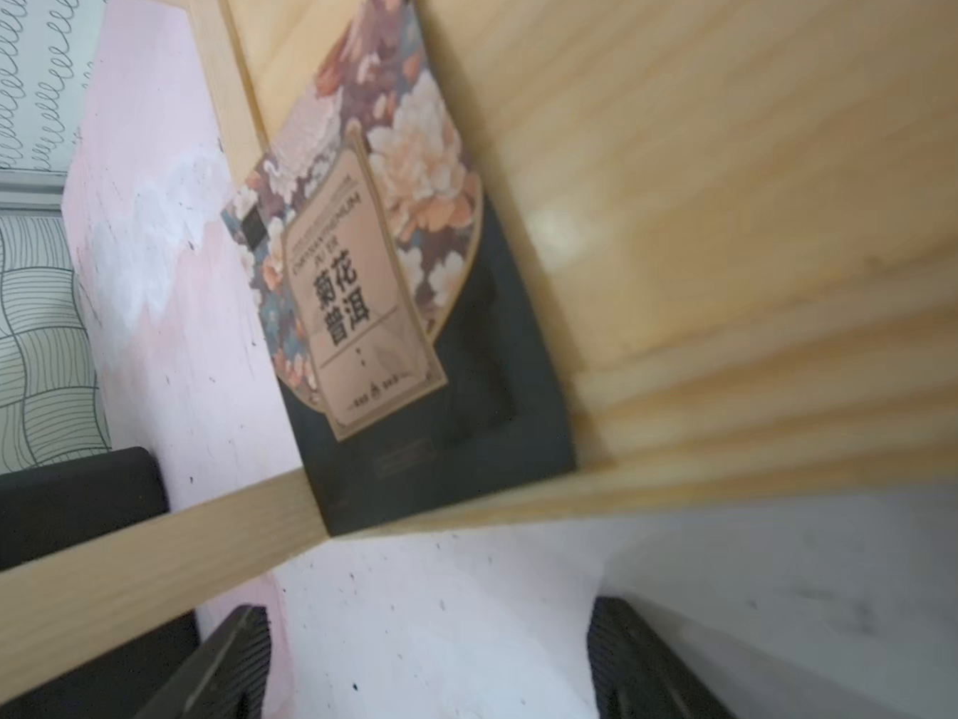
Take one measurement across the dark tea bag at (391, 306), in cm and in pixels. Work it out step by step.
Actual size ≈ 8.9 cm
Edges: (315, 76), (457, 501)
Apparent size = √((457 - 315)² + (501 - 76)²) = 448 px
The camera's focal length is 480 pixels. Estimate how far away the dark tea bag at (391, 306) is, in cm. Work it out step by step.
Distance from the camera = focal length × actual size / apparent size = 480 × 8.9 / 448 = 9.5 cm
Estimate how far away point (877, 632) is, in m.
0.067
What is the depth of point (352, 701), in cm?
18.0
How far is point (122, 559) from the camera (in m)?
0.096
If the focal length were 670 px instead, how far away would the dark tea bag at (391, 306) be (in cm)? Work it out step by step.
Distance from the camera = focal length × actual size / apparent size = 670 × 8.9 / 448 = 13.3 cm
